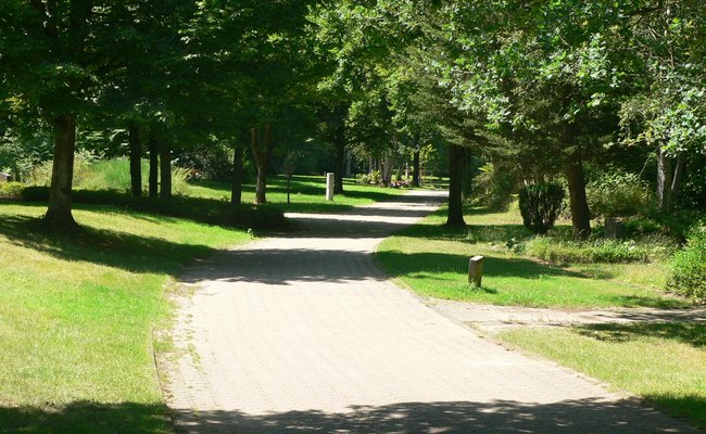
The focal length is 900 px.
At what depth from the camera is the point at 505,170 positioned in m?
28.5

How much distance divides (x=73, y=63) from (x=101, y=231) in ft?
17.4

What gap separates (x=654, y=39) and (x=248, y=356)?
26.8 ft

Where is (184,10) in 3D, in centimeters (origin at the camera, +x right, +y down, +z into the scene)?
(-371, -454, 1980)

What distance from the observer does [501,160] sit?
88.9ft

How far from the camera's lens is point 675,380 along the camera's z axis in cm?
1009

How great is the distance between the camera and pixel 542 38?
13.9 m

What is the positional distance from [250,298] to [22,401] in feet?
26.8

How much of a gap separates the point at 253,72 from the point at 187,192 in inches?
741

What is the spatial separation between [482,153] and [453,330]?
1674 cm

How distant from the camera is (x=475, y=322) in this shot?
14039 mm

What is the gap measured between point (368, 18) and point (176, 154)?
35252 millimetres

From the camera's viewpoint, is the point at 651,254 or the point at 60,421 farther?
the point at 651,254

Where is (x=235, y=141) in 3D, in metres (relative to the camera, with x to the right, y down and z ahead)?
(-3.92, -2.51, 30.03)

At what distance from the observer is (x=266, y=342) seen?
11.9 meters

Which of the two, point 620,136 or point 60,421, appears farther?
point 620,136

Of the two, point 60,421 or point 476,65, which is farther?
point 476,65

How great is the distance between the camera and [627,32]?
1342cm

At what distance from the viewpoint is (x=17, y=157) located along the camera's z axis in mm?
35719

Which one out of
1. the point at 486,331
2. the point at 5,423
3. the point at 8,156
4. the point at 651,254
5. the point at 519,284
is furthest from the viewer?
the point at 8,156

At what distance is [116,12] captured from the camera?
65.7 feet

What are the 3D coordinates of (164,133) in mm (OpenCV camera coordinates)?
(-4251, -1874, 20344)

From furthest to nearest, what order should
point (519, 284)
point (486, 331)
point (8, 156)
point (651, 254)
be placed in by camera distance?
point (8, 156) > point (651, 254) > point (519, 284) > point (486, 331)
